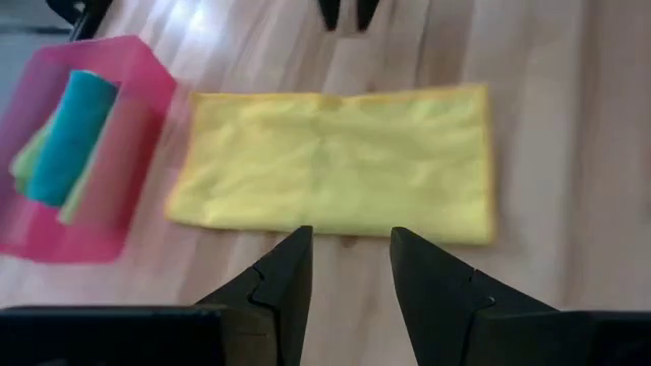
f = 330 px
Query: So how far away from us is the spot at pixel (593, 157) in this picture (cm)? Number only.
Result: 25.0
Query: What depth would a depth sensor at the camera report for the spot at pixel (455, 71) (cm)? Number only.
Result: 30.5
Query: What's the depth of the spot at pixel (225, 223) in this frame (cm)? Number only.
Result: 32.2
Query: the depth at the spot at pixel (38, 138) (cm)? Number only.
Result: 35.4
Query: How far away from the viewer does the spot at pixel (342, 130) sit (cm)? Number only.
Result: 31.2
